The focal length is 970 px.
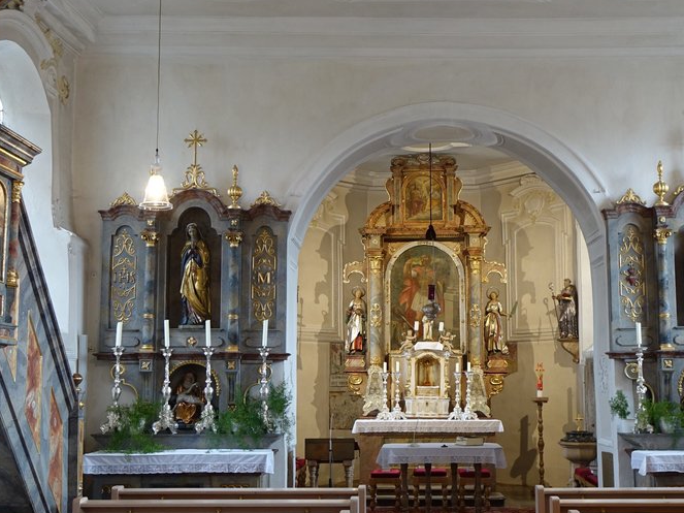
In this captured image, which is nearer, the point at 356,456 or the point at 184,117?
the point at 184,117

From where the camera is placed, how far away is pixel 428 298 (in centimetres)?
1741

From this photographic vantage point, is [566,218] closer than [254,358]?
No

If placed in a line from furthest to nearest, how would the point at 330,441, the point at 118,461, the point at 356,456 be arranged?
the point at 356,456
the point at 330,441
the point at 118,461

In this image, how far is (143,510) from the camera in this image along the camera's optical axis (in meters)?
6.88

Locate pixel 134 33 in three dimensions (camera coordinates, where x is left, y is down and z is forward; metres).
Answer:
(2.42, -2.60, 11.53)

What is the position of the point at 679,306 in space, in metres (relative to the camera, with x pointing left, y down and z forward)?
(-3.84, 0.56, 10.82)

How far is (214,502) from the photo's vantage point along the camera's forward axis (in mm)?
7105

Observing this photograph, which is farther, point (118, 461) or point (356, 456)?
point (356, 456)

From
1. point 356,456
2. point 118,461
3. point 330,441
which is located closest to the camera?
point 118,461

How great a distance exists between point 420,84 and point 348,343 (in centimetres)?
687

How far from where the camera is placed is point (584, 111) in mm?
11264

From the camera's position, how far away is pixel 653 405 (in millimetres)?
10221

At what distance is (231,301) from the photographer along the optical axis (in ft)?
35.7

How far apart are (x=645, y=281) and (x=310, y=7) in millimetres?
4917

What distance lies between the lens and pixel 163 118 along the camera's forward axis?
37.6 ft

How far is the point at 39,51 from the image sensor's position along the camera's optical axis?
1050 centimetres

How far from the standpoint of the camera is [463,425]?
13.6 meters

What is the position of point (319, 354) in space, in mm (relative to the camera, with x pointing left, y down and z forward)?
(406, 1783, 17632)

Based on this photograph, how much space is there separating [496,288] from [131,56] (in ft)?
28.1

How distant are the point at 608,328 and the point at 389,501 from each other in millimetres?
4809

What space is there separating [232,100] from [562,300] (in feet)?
24.2

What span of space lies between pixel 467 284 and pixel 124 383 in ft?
25.5
